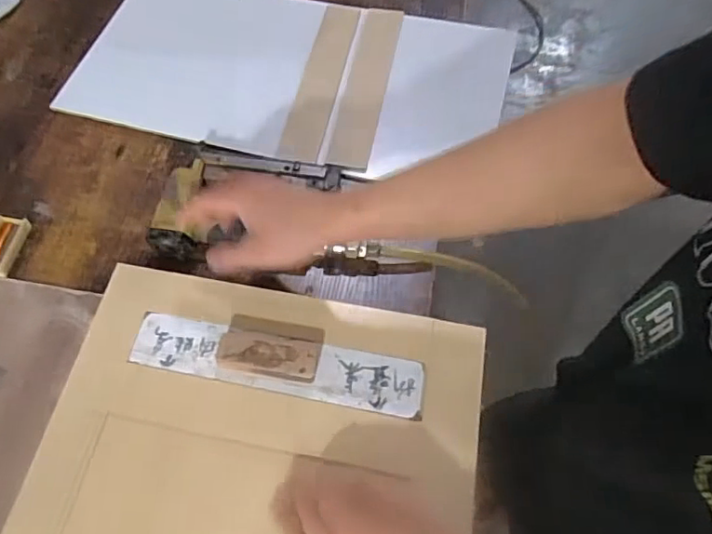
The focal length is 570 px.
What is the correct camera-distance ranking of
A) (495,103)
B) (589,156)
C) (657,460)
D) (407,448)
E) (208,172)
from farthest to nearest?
1. (495,103)
2. (208,172)
3. (407,448)
4. (589,156)
5. (657,460)

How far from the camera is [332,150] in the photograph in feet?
2.29

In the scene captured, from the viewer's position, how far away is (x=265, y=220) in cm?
48.5

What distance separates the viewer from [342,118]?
710 millimetres

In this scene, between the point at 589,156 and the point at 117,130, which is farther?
the point at 117,130

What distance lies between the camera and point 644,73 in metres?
0.39

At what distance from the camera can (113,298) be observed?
569mm

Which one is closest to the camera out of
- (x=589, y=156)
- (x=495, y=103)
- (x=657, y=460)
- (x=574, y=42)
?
(x=657, y=460)

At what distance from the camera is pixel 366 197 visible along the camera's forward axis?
0.47m

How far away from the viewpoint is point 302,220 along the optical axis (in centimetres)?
47.9

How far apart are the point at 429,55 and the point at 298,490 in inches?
23.03

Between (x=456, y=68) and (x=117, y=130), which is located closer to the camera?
(x=117, y=130)

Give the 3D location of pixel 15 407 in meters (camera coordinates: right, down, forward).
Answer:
(-0.336, 0.138, 0.520)

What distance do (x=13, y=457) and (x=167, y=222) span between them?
276 mm

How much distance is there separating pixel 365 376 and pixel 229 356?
13.1 centimetres

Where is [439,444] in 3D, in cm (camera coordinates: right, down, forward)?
(7.3, 16.0, 51.7)

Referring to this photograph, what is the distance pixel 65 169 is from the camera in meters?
0.67

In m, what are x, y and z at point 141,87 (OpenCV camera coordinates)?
(-0.292, -0.243, 0.753)

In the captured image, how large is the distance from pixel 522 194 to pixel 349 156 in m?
0.31

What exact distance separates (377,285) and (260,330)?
142 mm

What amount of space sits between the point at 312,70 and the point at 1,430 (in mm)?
548

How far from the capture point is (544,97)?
2.04m
